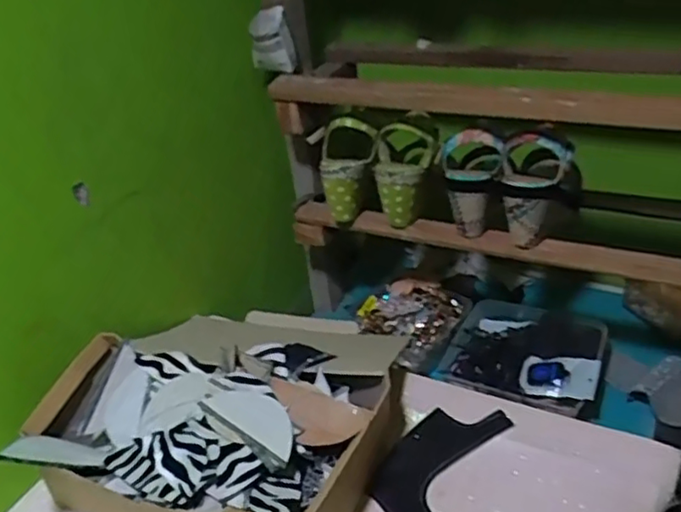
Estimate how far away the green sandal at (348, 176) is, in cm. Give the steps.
Endpoints: (360, 120), (334, 220)
True size ≈ 14.2 cm
Size in the image = √((360 − 334)² + (220 − 120)²) = 103 px
Focal length ≈ 640 px
Distance = focal length × true size ÷ size in the image = 640 × 14.2 ÷ 103 = 88.2 cm
